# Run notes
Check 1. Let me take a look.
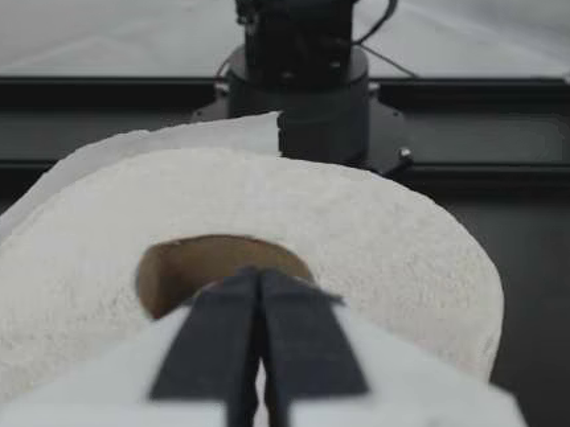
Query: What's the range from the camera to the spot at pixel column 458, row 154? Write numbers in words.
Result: Eighty-two centimetres.
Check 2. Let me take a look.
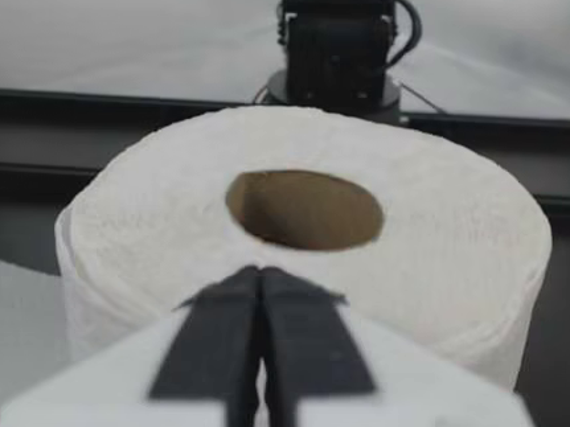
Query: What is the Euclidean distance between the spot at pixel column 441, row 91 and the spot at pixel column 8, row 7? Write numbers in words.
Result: Fifty-one centimetres.
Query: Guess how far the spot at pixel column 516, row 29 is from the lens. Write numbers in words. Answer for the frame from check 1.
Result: Ninety-one centimetres.
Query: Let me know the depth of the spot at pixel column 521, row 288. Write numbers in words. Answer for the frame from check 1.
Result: Sixty-six centimetres.
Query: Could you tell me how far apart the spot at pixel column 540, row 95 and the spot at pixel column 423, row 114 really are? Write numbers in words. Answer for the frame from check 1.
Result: Thirteen centimetres.
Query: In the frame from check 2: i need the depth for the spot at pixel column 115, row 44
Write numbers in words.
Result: One hundred centimetres.
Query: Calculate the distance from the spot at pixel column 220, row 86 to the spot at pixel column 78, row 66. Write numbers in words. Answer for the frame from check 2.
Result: Seventeen centimetres.
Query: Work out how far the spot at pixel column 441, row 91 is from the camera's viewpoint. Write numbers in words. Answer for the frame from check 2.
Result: Ninety-six centimetres.
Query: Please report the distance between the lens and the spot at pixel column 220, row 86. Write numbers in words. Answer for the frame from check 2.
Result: One hundred one centimetres.
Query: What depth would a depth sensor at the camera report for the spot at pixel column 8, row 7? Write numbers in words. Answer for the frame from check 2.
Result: Ninety-nine centimetres.
